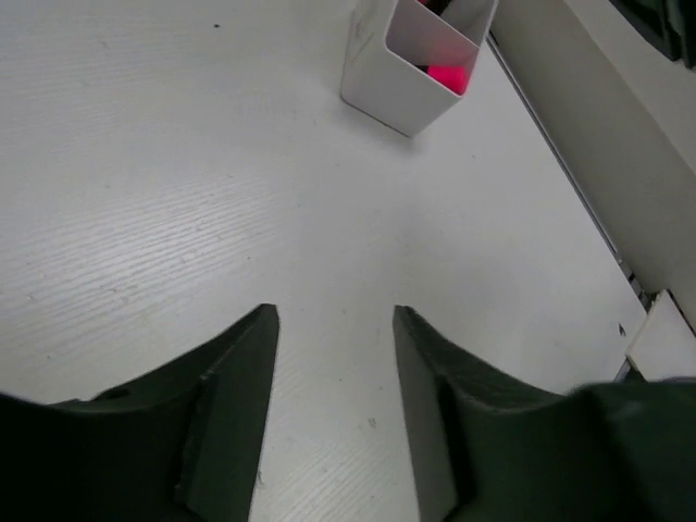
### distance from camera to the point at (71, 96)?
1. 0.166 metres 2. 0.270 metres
2

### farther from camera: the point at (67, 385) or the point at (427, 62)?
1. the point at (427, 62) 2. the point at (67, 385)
1

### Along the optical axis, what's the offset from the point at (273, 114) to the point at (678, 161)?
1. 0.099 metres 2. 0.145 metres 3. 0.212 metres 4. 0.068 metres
3

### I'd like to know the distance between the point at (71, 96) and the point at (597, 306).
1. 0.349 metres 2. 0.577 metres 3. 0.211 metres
2

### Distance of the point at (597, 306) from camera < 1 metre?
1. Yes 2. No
1

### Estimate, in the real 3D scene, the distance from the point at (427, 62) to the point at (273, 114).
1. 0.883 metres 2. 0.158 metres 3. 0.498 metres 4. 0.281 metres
2

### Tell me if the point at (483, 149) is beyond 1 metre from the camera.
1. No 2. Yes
1

